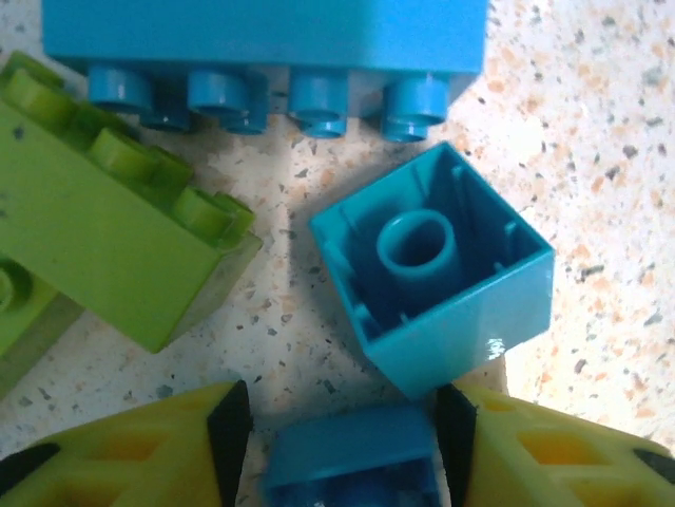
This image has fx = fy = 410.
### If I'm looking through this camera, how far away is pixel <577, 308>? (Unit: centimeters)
9.1 cm.

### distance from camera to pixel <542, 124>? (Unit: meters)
0.087 m.

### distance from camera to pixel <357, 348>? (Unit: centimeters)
9.3 cm.

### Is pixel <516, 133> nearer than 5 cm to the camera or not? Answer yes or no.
No.

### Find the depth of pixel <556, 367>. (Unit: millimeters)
92 mm.

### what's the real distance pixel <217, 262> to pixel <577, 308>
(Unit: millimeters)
78 mm.

